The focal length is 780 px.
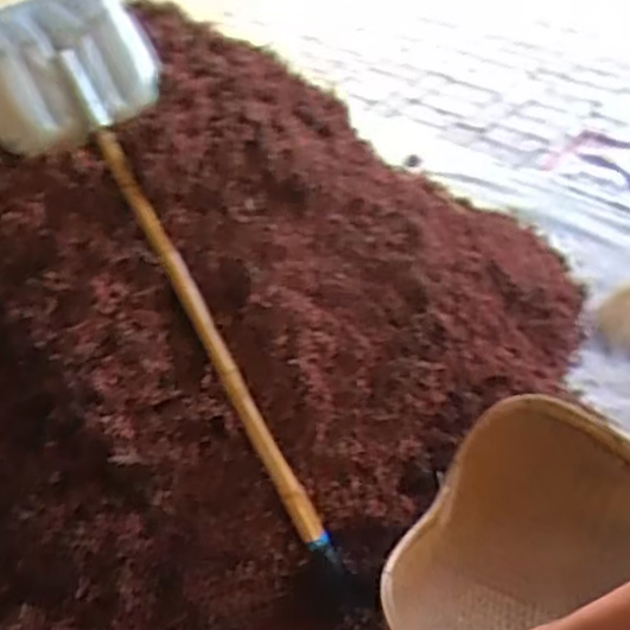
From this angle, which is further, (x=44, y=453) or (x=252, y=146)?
(x=252, y=146)

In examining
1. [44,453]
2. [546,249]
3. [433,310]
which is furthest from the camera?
[546,249]

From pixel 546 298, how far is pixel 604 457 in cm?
50.6

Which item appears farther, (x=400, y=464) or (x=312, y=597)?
(x=400, y=464)

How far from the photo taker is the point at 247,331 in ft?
4.55

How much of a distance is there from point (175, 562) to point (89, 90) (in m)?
0.83

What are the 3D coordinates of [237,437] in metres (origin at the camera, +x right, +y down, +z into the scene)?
(-0.138, 0.218, 1.385)

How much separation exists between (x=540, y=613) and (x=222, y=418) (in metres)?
0.65

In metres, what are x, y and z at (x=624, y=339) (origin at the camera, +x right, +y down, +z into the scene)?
(0.707, 0.058, 1.831)

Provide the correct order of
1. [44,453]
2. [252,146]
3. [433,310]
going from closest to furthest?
1. [44,453]
2. [252,146]
3. [433,310]

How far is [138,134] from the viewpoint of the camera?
4.525 feet

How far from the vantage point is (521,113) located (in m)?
2.60

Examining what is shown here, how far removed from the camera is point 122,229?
1.37 meters

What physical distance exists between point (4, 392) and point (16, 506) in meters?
0.20

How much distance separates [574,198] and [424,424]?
102.7 centimetres

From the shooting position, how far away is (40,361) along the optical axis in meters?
1.31

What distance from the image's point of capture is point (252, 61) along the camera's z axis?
1512 mm

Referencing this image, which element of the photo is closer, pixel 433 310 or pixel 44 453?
pixel 44 453

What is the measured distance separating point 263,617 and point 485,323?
77.9cm

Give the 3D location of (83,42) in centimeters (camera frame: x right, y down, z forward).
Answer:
(-39.4, -46.3, 133.4)

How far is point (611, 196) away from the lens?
2233 mm

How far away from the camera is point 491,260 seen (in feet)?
6.05

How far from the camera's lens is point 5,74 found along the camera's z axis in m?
1.32
